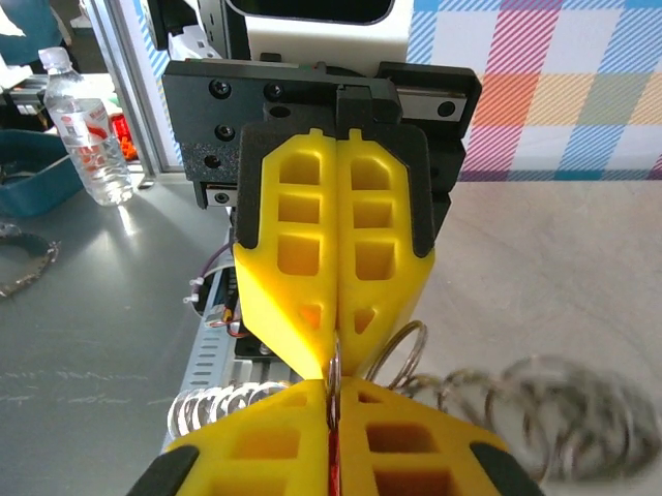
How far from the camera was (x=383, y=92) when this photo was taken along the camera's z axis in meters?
0.122

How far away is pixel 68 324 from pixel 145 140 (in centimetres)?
34.8

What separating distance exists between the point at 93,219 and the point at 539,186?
0.725 metres

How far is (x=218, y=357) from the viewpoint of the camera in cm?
43.8

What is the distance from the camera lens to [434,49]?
609 millimetres

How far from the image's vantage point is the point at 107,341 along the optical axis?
45.5 cm

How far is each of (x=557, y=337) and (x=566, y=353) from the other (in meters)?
0.022

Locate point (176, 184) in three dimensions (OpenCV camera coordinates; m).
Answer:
(-0.260, -0.113, 0.705)

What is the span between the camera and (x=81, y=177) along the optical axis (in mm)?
624

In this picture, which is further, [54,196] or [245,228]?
[54,196]

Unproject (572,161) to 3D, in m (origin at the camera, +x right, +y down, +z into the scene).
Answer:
(0.448, -0.160, 0.733)

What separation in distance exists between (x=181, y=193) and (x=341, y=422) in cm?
66.9

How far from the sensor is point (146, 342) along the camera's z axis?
0.454 meters

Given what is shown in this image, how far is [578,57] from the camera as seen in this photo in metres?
0.615

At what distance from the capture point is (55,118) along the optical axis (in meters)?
0.560

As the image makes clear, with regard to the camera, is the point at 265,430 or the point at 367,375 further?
the point at 367,375

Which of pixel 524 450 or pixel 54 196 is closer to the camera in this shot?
pixel 524 450
